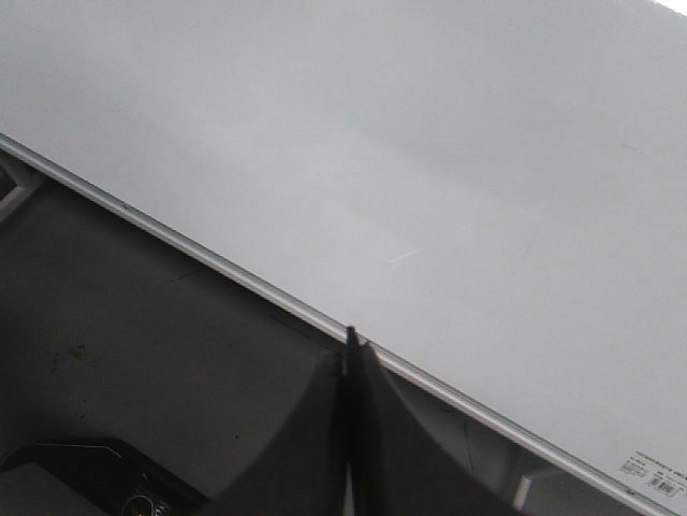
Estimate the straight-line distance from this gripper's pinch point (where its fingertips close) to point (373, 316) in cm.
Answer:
35.6

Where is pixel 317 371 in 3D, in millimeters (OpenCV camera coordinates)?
(-4, 24, 101)

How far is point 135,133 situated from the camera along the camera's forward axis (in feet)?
1.603

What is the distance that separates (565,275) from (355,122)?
0.191m

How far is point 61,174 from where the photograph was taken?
21.45 inches

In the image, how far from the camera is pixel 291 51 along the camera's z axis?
397 mm

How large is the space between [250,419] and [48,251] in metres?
0.637

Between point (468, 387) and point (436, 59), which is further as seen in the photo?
point (468, 387)

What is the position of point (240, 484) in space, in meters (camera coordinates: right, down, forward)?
(-0.013, 0.030, 0.067)

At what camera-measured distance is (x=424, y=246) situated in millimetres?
422

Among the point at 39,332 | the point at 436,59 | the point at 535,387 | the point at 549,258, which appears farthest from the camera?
the point at 39,332

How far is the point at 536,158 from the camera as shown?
0.361m

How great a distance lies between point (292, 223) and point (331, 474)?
0.397 meters

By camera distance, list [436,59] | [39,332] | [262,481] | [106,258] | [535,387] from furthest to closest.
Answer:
[106,258], [39,332], [535,387], [436,59], [262,481]

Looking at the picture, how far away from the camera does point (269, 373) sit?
117.2 cm

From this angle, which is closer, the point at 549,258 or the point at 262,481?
the point at 262,481

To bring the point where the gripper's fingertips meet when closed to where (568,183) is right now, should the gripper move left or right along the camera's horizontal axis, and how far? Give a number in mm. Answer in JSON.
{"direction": "right", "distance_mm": 151}

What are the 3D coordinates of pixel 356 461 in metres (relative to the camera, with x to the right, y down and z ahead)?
(0.003, 0.036, 0.090)

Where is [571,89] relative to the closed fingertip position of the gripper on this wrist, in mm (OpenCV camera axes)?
(143, -130, 219)

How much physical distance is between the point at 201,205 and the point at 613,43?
0.352m

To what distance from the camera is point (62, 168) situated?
54.6 centimetres

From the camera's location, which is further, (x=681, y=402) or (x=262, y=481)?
(x=681, y=402)

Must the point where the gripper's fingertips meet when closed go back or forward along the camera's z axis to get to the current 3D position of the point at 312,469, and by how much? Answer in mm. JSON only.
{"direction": "back", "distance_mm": 46}

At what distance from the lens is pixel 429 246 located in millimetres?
419

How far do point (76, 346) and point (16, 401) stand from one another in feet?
0.498

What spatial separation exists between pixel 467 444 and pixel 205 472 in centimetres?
54.9

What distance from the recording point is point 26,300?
1.216 m
